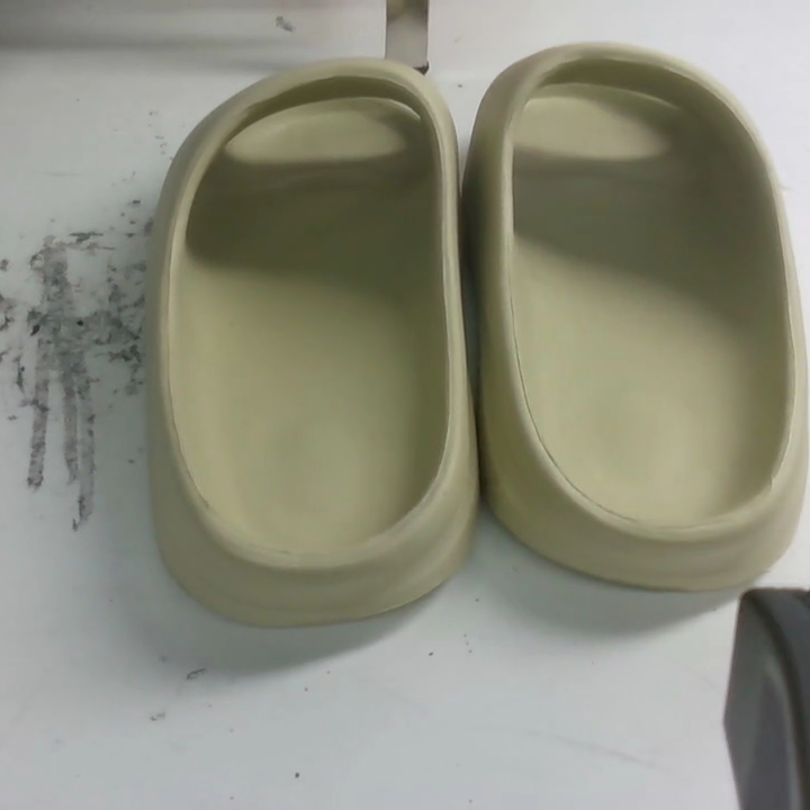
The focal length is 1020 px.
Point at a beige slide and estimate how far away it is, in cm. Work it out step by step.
Location: (642, 344)
Opposite edges: (482, 328), (798, 306)
Size in the image = sqrt((798 - 482)**2 + (328 - 306)**2) = 317 px
Actual size ~ 9.6 cm
Distance = focal length * actual size / size in the image = 1020 * 9.6 / 317 = 30.9 cm
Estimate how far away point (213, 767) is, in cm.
23.5
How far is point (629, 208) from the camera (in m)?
0.35
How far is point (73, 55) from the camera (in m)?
0.51
